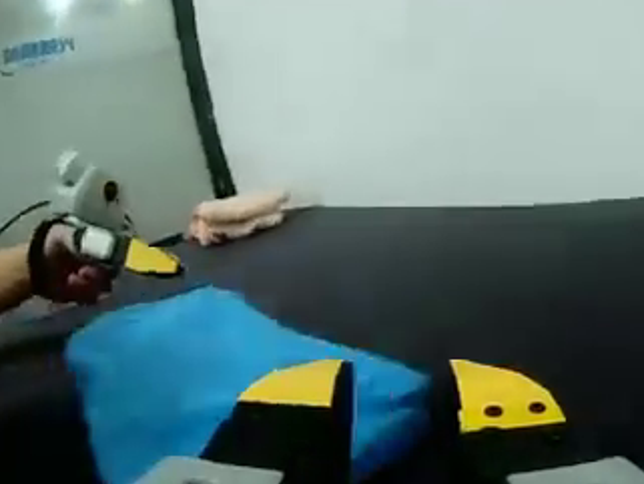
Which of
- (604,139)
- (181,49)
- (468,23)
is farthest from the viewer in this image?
(181,49)

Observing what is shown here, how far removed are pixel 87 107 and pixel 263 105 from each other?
0.481 meters

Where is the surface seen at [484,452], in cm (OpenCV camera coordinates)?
(2.8, 4.1, 6.8)

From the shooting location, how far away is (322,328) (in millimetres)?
346

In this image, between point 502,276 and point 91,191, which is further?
point 91,191

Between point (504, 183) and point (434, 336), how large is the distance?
12.08 inches

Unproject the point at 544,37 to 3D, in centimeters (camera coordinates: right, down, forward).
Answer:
(24.1, -22.1, 37.7)

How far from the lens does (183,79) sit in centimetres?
106.9

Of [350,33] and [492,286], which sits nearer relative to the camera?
[492,286]

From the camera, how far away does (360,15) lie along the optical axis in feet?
1.879

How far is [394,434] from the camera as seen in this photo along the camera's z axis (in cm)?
16.7

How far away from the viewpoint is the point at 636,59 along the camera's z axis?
1.006ft

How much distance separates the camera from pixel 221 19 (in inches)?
35.55

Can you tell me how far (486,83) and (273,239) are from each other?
0.411m

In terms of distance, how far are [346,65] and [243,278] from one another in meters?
0.372

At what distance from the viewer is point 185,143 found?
3.610 feet

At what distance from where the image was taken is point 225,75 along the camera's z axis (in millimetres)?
974
